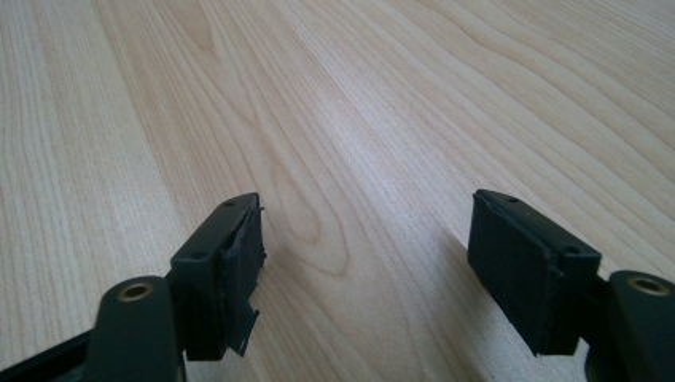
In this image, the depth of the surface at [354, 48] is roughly 6.1 inches.
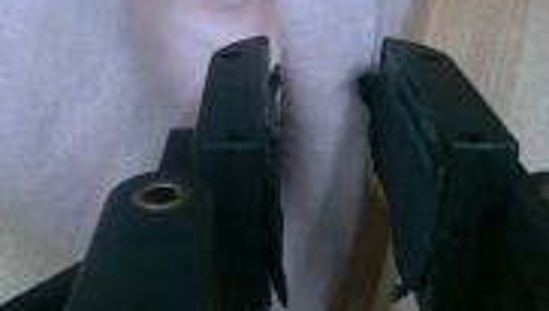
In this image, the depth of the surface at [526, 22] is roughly 4.8 inches.
